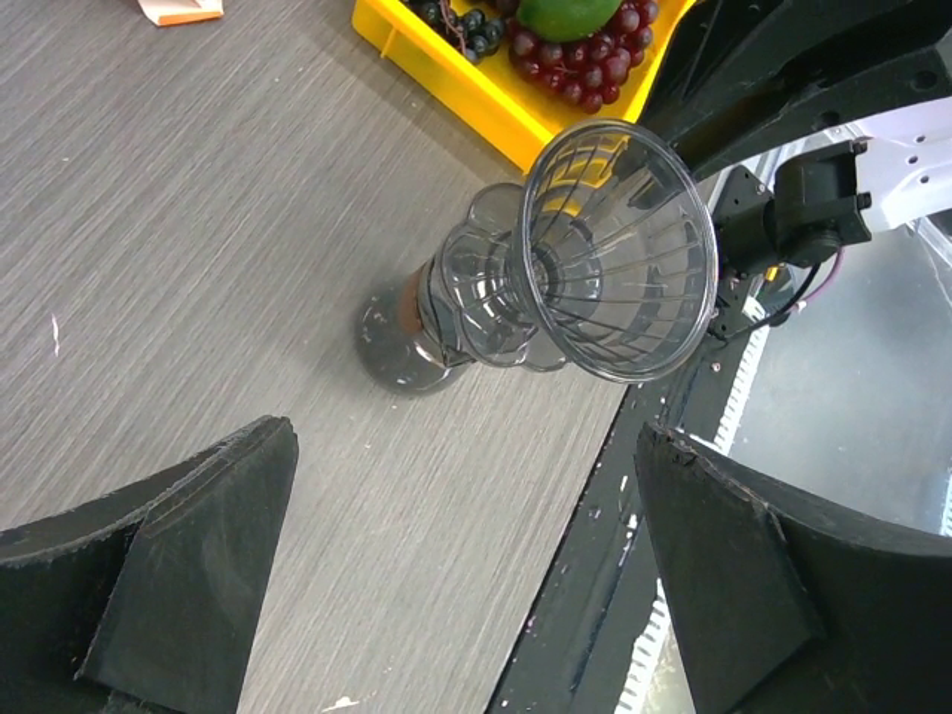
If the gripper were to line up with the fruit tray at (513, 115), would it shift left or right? Pretty sure it's right.
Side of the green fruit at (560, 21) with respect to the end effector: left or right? Should be right.
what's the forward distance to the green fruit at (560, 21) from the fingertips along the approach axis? Estimated 422 millimetres.
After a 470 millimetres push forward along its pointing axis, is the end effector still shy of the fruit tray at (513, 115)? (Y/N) N
